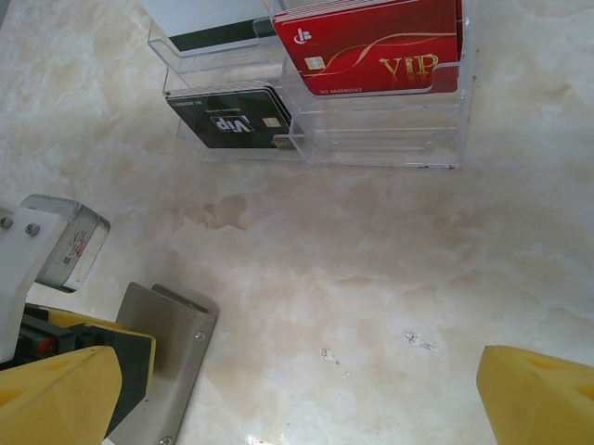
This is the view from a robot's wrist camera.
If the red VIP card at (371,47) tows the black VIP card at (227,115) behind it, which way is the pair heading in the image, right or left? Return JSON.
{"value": "right"}
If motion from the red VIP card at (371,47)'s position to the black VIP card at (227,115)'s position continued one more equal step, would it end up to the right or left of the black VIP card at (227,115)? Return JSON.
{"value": "left"}
